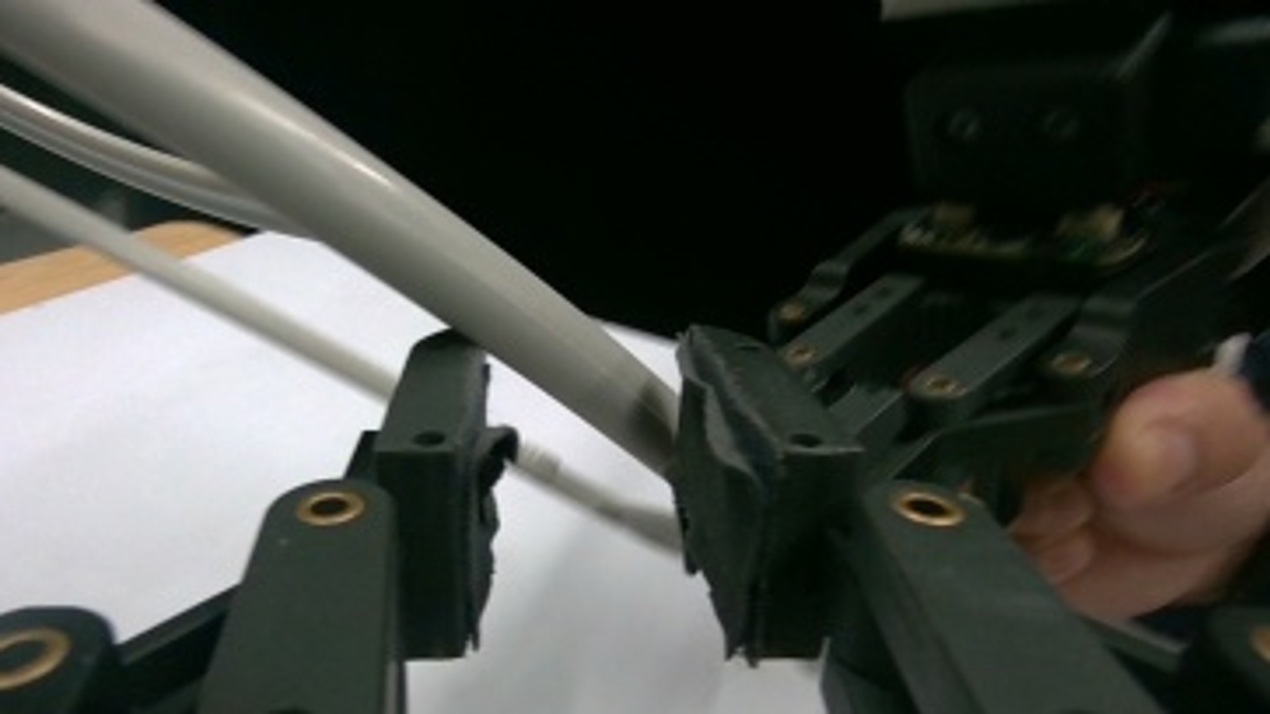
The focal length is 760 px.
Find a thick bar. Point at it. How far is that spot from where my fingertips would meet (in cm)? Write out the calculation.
Where the fingertips would meet: at (603, 434), depth ≈ 11.2 cm
Thick bar: at (320, 166), depth ≈ 9.4 cm
Ahead = object depth - fingertip depth = 9.4 - 11.2 = -1.8 cm
Right of the fingertips ≈ -3.7 cm
Down from the fingertips ≈ -3.3 cm
Total distance = √(ahead² + right² + down²) = √((-1.8)² + (-3.7)² + (-3.3)²) = 5.3 cm
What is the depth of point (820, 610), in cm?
9.1
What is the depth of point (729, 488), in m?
0.097
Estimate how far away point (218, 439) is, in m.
0.327
